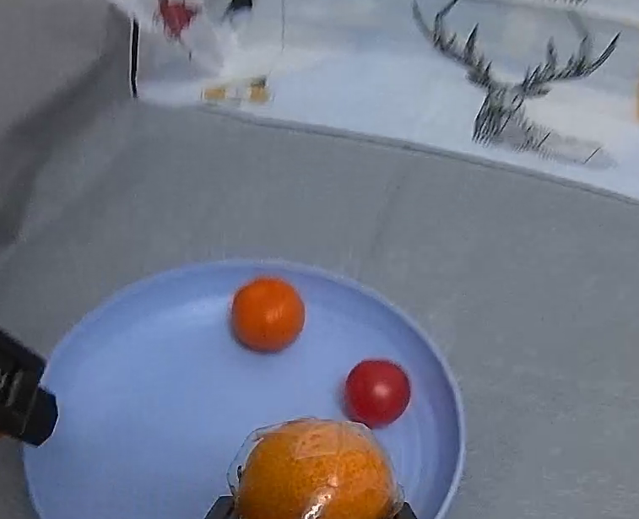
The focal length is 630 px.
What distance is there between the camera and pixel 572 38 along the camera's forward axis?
0.52 meters

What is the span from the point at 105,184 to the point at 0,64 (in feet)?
0.41

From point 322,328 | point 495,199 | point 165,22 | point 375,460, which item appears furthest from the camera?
point 165,22

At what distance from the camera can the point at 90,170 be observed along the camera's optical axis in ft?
1.50

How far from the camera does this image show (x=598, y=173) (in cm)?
46.6

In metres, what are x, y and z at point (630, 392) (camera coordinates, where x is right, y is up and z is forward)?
(0.166, -0.066, 0.302)

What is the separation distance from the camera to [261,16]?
610 millimetres

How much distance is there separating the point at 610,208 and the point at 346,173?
19.6 cm

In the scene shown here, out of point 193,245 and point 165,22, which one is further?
point 165,22

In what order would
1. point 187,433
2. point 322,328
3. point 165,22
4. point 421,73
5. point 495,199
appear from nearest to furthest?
point 187,433, point 322,328, point 495,199, point 165,22, point 421,73

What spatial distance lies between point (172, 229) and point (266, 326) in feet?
0.43

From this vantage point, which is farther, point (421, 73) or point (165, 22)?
point (421, 73)

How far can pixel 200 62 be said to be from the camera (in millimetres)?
575

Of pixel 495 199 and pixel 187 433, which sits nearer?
pixel 187 433

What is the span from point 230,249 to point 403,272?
0.351ft

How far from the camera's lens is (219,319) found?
0.33 metres

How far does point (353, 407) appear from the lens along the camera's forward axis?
281 mm

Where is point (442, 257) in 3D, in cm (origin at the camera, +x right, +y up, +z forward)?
(7.6, 0.2, 38.5)

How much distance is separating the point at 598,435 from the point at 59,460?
0.26 m

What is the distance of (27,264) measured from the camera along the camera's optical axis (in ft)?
1.25

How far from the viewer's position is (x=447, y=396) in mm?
273

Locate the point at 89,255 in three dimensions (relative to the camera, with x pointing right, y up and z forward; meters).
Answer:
(-0.147, 0.006, 0.386)

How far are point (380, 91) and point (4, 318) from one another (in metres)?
0.37
